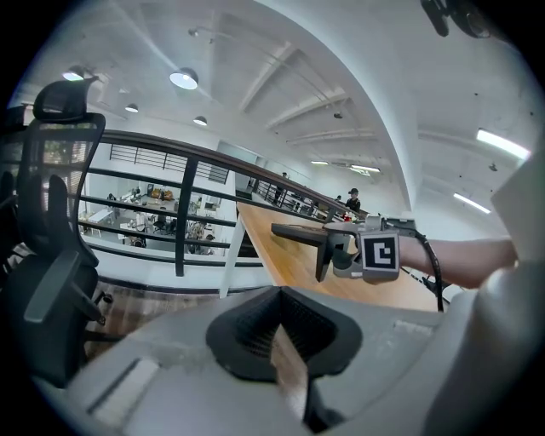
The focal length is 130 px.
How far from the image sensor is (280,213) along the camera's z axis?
0.87 m

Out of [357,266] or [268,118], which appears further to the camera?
[268,118]

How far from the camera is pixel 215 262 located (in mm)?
987

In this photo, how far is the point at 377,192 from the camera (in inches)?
165.81

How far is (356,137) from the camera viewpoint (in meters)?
3.09

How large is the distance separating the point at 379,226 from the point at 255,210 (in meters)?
0.60

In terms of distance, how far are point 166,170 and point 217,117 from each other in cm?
278.6

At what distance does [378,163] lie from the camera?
11.655ft

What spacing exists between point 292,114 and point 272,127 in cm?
146.8

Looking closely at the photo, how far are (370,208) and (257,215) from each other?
5341 mm

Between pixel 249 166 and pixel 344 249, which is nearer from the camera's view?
pixel 344 249

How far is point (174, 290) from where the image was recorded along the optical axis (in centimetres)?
77.2

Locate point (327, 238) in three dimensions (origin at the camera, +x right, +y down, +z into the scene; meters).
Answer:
(0.108, 0.033, 0.255)

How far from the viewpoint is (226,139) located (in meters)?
4.30

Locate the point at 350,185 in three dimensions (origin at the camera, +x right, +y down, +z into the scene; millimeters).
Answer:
(3204, -1562, 4924)

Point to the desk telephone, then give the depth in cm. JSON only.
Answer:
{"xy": [302, 232], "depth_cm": 30.7}

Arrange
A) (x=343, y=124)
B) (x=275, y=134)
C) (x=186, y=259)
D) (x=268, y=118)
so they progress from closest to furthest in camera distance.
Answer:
1. (x=186, y=259)
2. (x=343, y=124)
3. (x=268, y=118)
4. (x=275, y=134)

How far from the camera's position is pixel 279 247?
1.339 ft
